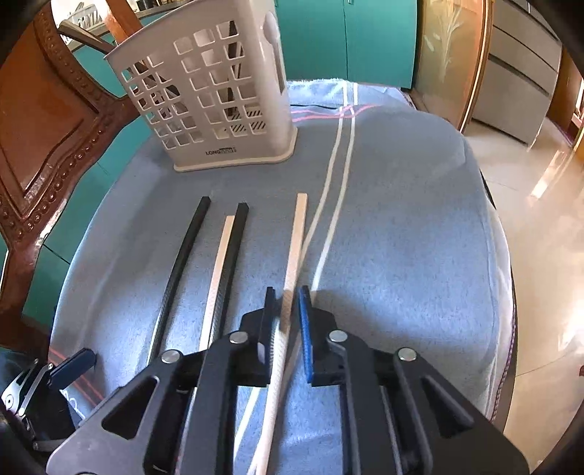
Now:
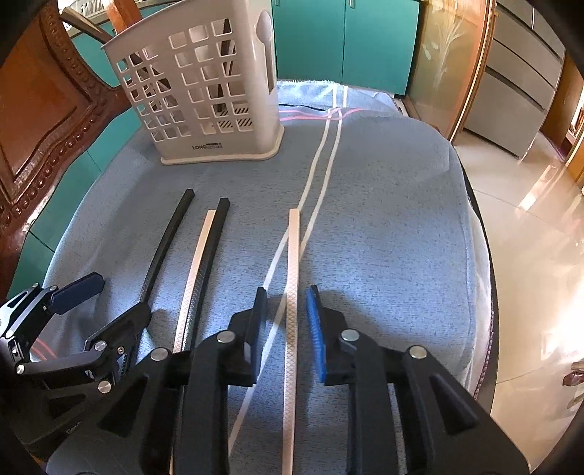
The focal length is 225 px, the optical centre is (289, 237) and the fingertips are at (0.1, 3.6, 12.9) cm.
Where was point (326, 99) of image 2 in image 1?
[336, 98]
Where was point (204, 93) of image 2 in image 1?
[215, 97]
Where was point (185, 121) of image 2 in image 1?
[197, 127]
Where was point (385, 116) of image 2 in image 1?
[397, 111]
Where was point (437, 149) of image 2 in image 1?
[451, 142]
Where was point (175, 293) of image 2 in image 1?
[197, 302]
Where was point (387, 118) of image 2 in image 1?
[399, 113]
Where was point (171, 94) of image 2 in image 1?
[180, 101]
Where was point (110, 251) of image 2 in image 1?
[128, 260]
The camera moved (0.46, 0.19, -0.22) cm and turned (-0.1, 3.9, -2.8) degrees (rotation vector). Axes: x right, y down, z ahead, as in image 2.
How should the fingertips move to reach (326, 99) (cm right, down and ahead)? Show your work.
Same point in image 1: (336, 98)
Lens distortion: too large to triangulate
Depth by eye ≈ 23.3 cm
Right of the camera ≈ 4.5 cm
Down from the camera ≈ -16.6 cm
From the fingertips = (right, down, depth) - fingertips = (4.5, -16.6, 23.3) - (0.1, 3.6, 12.9) = (4.4, -20.2, 10.4) cm
Would the fingertips close on that exact spot? no
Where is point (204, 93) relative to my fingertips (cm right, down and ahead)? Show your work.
Same point in image 1: (215, 97)
Lens distortion: too large to triangulate
Depth by eye ≈ 14.0 cm
Right of the camera ≈ -6.6 cm
Down from the camera ≈ -11.2 cm
From the fingertips = (right, down, depth) - fingertips = (-6.6, -11.2, 14.0) - (0.1, 3.6, 12.9) = (-6.7, -14.8, 1.1) cm
Would the fingertips close on that exact spot? no
